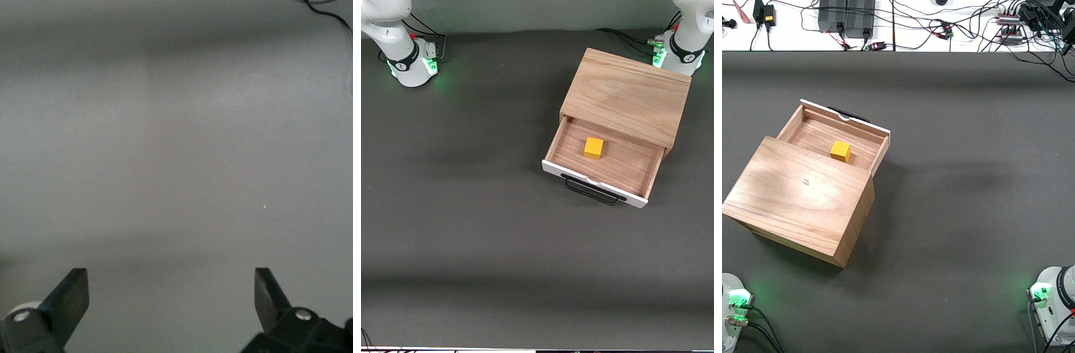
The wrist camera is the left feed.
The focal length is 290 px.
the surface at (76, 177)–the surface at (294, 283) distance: 494 mm.
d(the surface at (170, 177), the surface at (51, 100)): 280 mm.
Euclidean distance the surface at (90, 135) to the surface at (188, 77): 223 mm.
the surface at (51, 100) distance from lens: 565 mm.
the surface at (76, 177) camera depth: 581 mm.
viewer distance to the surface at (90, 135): 568 mm.
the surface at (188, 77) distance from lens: 540 mm.
